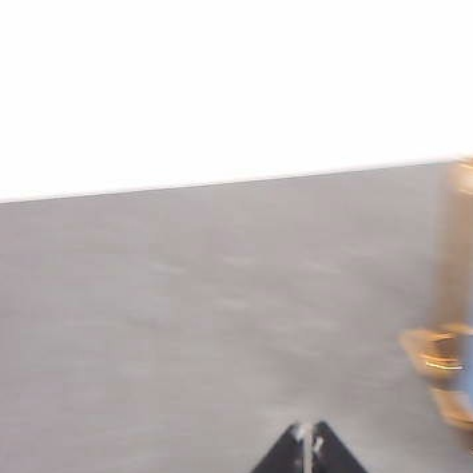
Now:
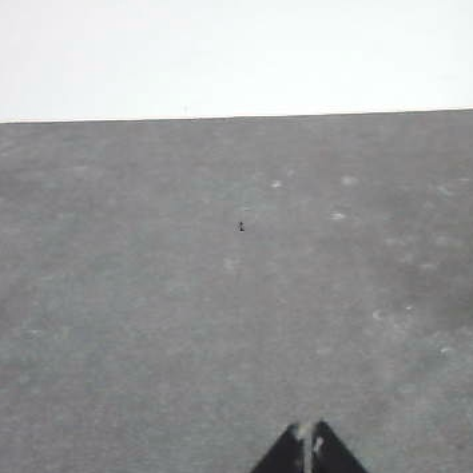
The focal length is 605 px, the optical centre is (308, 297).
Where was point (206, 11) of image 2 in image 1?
[91, 99]
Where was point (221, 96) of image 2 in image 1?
[113, 173]
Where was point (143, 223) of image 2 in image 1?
[52, 329]
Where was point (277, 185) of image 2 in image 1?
[171, 271]
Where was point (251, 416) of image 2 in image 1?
out of view
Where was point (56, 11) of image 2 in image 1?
out of view
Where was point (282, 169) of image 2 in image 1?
[178, 251]
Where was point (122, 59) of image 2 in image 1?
[12, 146]
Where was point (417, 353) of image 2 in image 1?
hidden
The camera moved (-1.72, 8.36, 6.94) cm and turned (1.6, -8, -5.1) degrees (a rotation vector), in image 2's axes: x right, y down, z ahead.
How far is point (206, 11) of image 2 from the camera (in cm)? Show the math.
In image 1: (91, 99)
Lens distortion: small
Without the rotation = (91, 99) rotated by (-1.6, 8, 5.1) degrees = (200, 110)
Disparity in y = 110 − 11 = 99 px
Pixels from centre = 110 − 297 = -187 px
Depth = (focal length × move down − pixels from centre × move ahead) / disparity = (605 × 8.36 − (-187) × 6.94) / 99 = (5057.8 − (-1297.78)) / 99 = 6355.58 / 99 = 64.2 cm
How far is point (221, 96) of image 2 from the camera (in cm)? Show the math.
In image 1: (113, 173)
Lens distortion: small
Without the rotation = (113, 173) rotated by (-1.6, 8, 5.1) degrees = (214, 182)
Disparity in y = 182 − 96 = 86 px
Pixels from centre = 182 − 297 = -115 px
Depth = (focal length × move down − pixels from centre × move ahead) / disparity = (605 × 8.36 − (-115) × 6.94) / 86 = (5057.8 − (-798.1)) / 86 = 5855.9 / 86 = 68.1 cm
